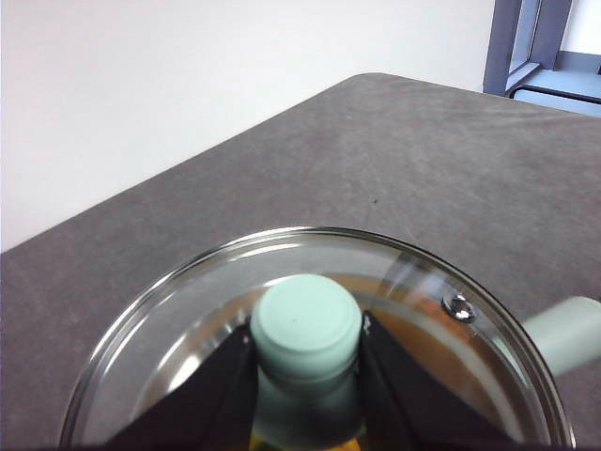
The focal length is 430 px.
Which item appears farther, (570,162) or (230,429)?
(570,162)

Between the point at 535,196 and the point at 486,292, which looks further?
the point at 535,196

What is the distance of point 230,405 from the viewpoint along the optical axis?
0.272ft

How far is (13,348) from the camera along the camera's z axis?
388 mm

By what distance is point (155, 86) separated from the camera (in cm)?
57.1

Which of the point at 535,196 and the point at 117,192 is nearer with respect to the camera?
the point at 535,196

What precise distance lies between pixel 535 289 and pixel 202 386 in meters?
0.393

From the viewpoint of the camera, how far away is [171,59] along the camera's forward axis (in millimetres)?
574

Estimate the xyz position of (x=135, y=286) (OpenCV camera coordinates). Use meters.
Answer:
(-0.176, 0.062, 0.440)

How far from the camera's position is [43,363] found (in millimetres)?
372

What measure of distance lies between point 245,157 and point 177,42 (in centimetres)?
17.7

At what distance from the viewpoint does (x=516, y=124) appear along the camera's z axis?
0.655 m

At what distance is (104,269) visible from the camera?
0.464 metres

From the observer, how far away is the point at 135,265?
466 mm

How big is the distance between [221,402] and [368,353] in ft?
0.111

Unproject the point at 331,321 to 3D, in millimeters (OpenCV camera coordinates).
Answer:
(6, 25, 111)

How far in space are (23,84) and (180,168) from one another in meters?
0.220
